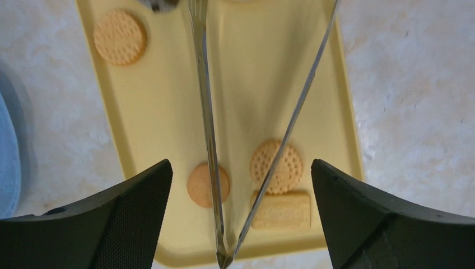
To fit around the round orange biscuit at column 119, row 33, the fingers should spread 1.9in.
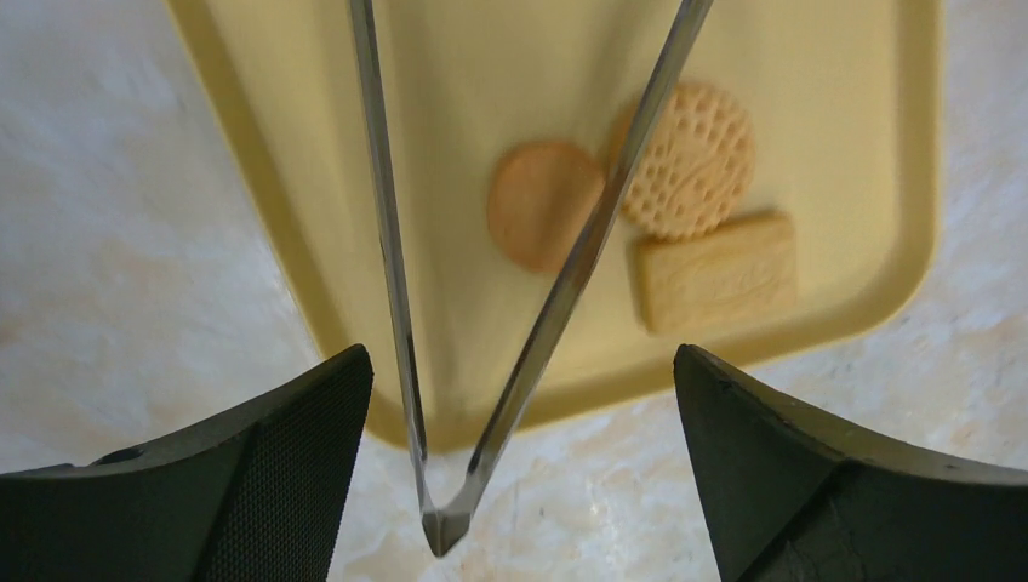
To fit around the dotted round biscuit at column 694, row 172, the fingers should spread 1.5in.
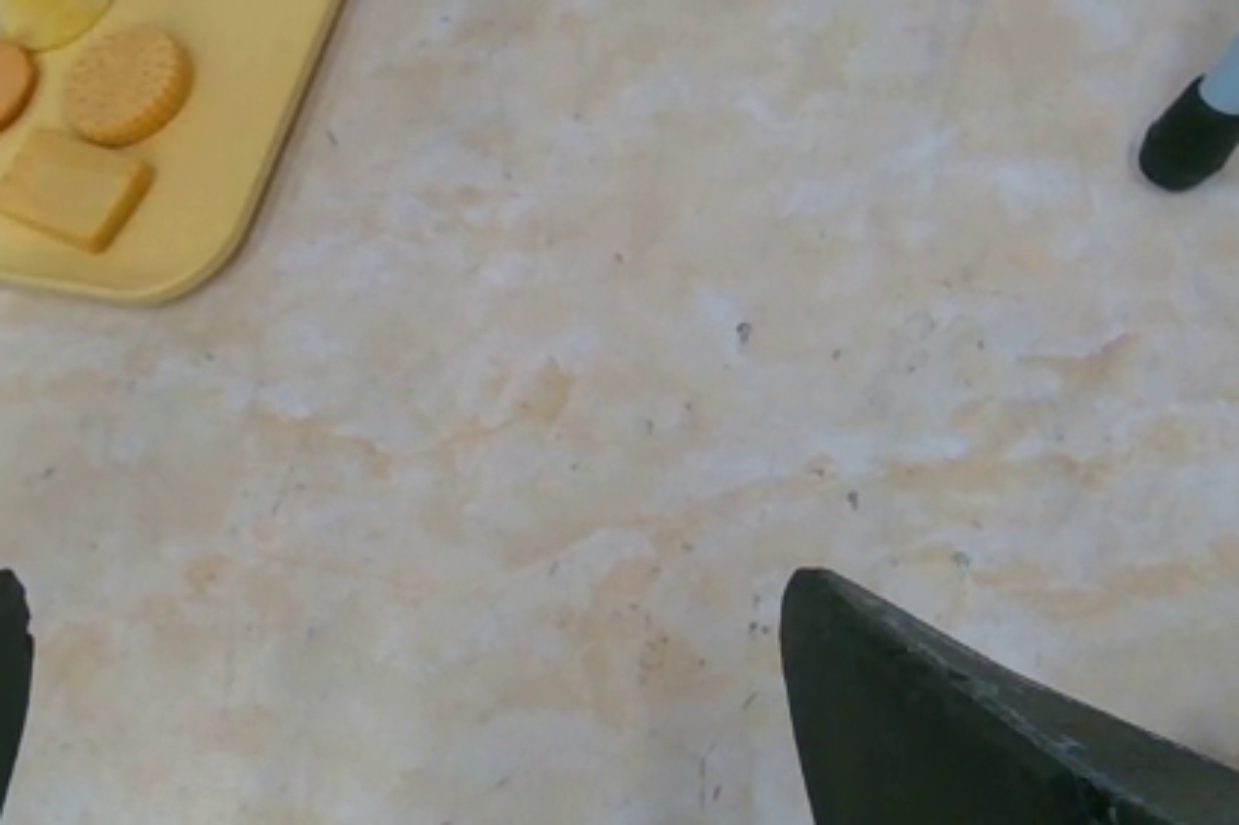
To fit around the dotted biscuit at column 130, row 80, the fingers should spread 1.8in.
